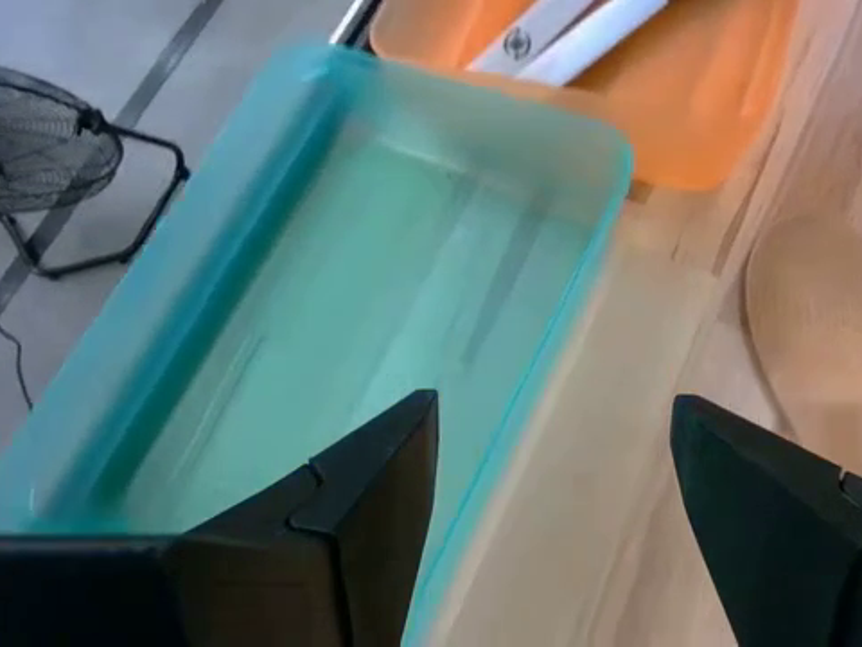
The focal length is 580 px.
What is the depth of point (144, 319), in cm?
27.2
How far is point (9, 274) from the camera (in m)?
1.45
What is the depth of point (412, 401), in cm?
10.2
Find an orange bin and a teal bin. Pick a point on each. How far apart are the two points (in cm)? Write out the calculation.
Orange bin: at (683, 87), depth: about 31.7 cm
Teal bin: at (363, 270), depth: about 31.3 cm
Difference in the image plane: about 20.1 cm
Depth difference = 31.7 - 31.3 = 0.4 cm
Straight-line distance = sqrt(difference in the image plane^2 + depth difference^2) = sqrt(20.1^2 + 0.4^2) = 20.1 cm
